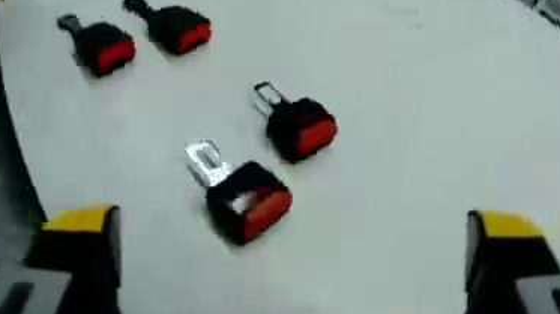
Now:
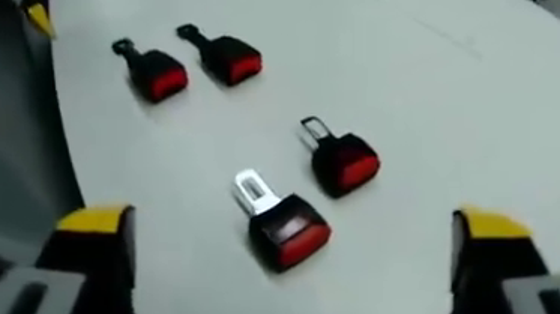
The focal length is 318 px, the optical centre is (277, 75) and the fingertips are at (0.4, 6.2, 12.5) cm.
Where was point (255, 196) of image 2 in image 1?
[211, 166]
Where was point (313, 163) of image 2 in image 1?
[267, 128]
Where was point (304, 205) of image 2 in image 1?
[263, 172]
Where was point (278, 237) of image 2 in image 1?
[240, 207]
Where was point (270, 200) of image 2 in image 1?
[227, 169]
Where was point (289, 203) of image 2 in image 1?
[246, 171]
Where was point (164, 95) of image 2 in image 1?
[111, 68]
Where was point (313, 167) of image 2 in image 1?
[267, 133]
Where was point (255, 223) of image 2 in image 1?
[213, 194]
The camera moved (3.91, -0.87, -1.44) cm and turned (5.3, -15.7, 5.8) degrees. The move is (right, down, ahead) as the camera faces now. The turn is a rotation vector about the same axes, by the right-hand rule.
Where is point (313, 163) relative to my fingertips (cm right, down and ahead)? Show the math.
Same point in image 1: (267, 128)
Lens distortion: small
With the camera's turn undone = (267, 128) rotated by (-5.3, 15.7, -5.8) degrees = (364, 157)
Parallax in x = 364 − 313 = 51 px
Pixels from centre = 364 − 277 = 87 px
Depth = (focal length × move right − pixels from centre × move ahead) / parallax = (318 × 3.91 − 87 × (-1.44)) / 51 = (1243.38 − (-125.28)) / 51 = 1368.66 / 51 = 26.8 cm
Right of the camera ≈ 3.1 cm
Down from the camera ≈ 7.6 cm
From the fingertips = (right, down, depth) − fingertips = (3.1, 7.6, 26.8) − (0.4, 6.2, 12.5) = (2.7, 1.4, 14.3) cm
Between the fingers? no
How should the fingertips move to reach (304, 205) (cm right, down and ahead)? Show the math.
Same point in image 1: (263, 172)
Lens distortion: small
With the camera's turn undone = (263, 172) rotated by (-5.3, 15.7, -5.8) degrees = (365, 205)
Parallax in x = 365 − 304 = 61 px
Pixels from centre = 365 − 277 = 88 px
Depth = (focal length × move right − pixels from centre × move ahead) / parallax = (318 × 3.91 − 88 × (-1.44)) / 61 = (1243.38 − (-126.72)) / 61 = 1370.1 / 61 = 22.5 cm
Right of the camera ≈ 2.0 cm
Down from the camera ≈ 9.8 cm
From the fingertips = (right, down, depth) − fingertips = (2.0, 9.8, 22.5) − (0.4, 6.2, 12.5) = (1.6, 3.6, 10.0) cm
Between the fingers? no
